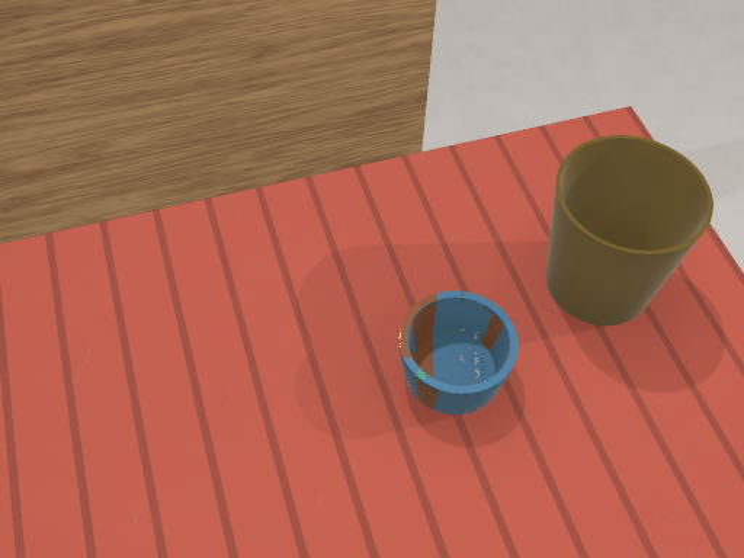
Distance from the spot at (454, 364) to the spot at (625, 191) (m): 0.132
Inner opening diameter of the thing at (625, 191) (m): 0.072
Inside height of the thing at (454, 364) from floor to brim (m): 0.027
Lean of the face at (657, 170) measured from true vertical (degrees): 7
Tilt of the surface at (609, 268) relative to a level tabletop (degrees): 83
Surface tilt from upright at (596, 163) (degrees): 6
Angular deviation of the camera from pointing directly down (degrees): 35
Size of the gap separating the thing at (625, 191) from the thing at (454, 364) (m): 0.040
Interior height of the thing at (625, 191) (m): 0.072
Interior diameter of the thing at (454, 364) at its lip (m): 0.050
